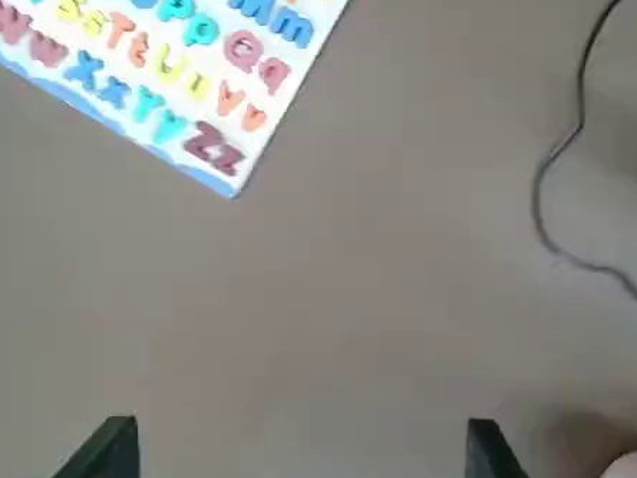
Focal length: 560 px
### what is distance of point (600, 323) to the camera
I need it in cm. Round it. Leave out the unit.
54

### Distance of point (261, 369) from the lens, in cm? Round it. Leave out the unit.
57

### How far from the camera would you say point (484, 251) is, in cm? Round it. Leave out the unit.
54

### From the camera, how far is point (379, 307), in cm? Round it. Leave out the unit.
55

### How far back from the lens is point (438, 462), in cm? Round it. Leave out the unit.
57

